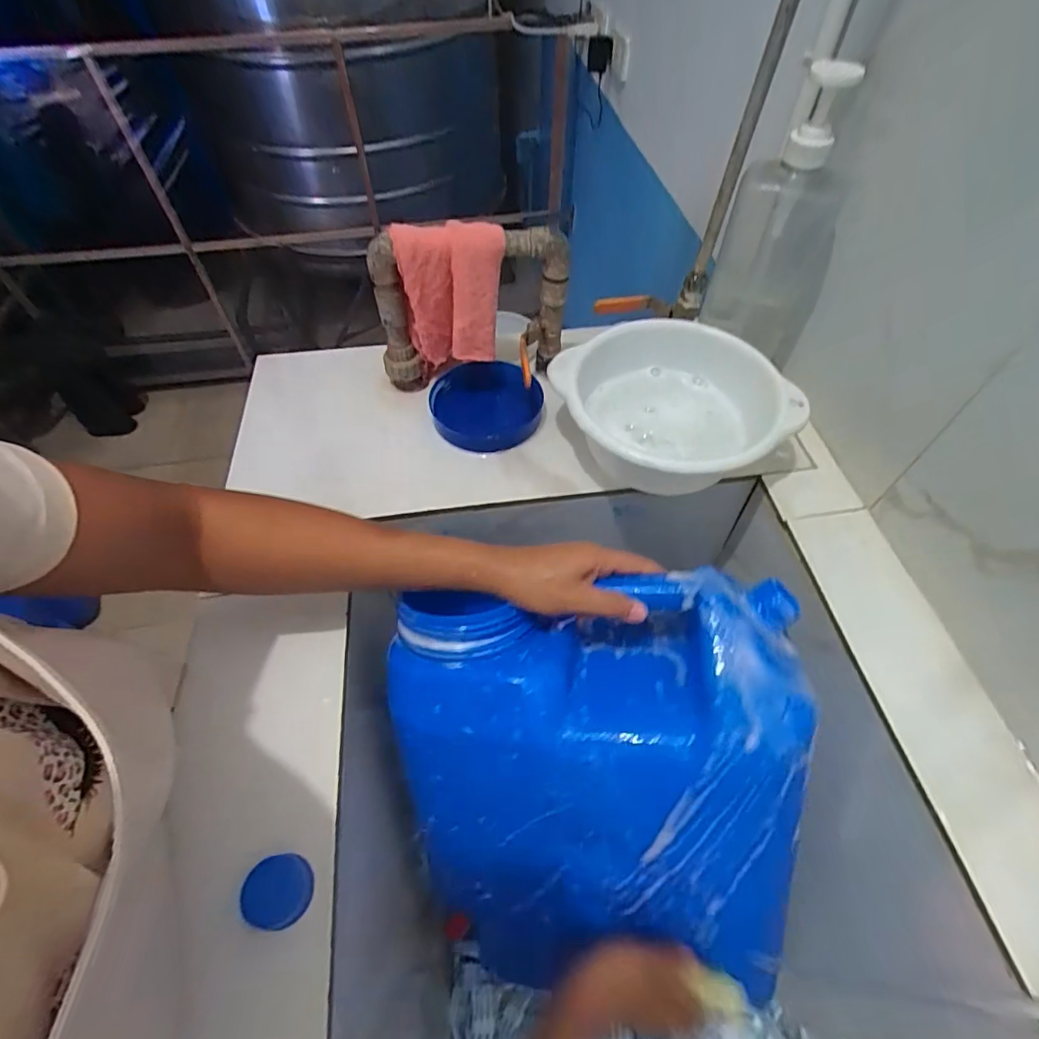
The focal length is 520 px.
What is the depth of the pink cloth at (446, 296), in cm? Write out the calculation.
Edge pixels: (436, 224), (436, 371)
Physical span ≈ 15.3 cm
Span in pixels = 371 - 224 = 147 px
Distance from the camera = focal length × physical span / span in pixels = 520 × 15.3 / 147 = 54.1 cm
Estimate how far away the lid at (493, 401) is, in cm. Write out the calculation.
Edge pixels: (428, 404), (544, 404)
Physical span ≈ 12.8 cm
Span in pixels = 544 - 428 = 116 px
Distance from the camera = focal length × physical span / span in pixels = 520 × 12.8 / 116 = 57.4 cm
